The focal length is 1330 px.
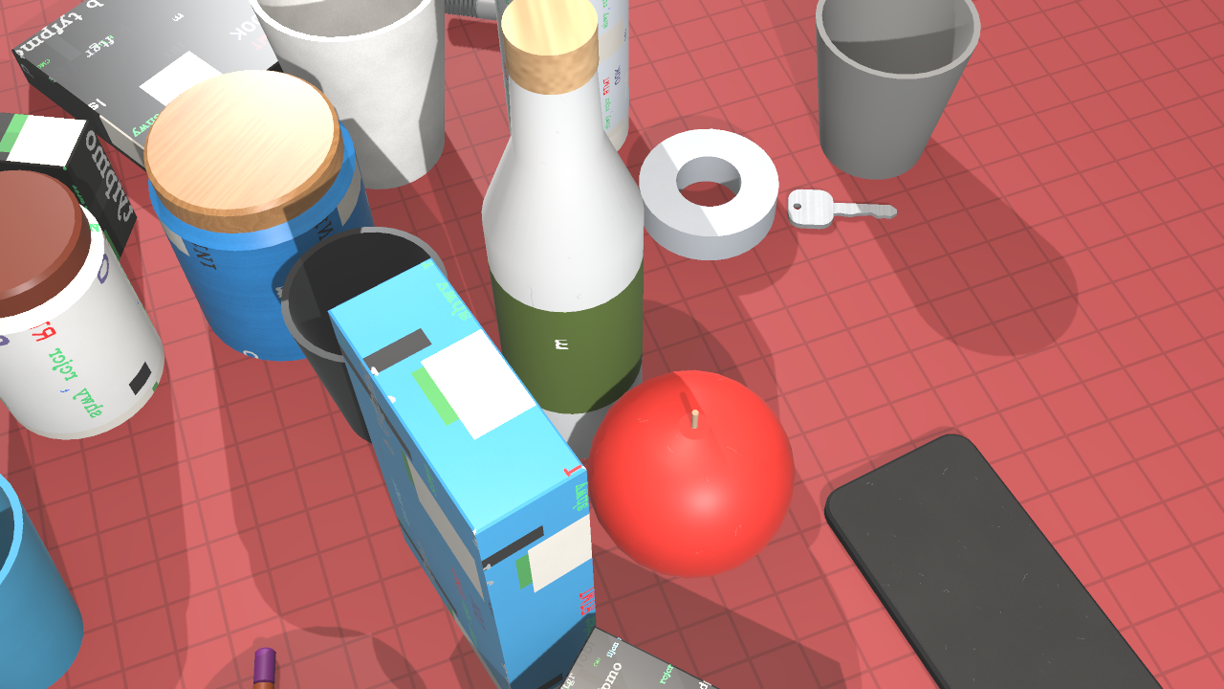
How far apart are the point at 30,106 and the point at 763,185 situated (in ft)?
1.289

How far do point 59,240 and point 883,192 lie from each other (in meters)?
0.385

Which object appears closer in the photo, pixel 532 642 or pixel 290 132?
pixel 532 642

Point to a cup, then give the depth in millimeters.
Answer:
(879, 104), 621 millimeters

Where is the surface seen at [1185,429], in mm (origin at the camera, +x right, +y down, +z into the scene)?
(256, 38, 596)

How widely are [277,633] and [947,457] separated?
29.4 cm

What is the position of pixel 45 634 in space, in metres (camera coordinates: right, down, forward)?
(-0.217, 0.111, 0.510)

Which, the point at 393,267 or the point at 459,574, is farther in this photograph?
the point at 393,267

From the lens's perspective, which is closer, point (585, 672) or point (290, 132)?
point (585, 672)

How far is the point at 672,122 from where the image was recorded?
0.700 m

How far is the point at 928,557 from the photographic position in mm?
555

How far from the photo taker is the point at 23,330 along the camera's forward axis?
1.720 ft

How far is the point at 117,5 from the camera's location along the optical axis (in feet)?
2.354

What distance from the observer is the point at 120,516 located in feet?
1.901

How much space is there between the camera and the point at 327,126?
21.82 inches

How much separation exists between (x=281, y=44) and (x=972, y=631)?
1.268 feet

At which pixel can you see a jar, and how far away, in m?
(251, 195), 0.534 m

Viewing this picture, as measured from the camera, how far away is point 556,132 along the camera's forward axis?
0.435 meters

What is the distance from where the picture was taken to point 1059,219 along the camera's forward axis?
66.2 centimetres
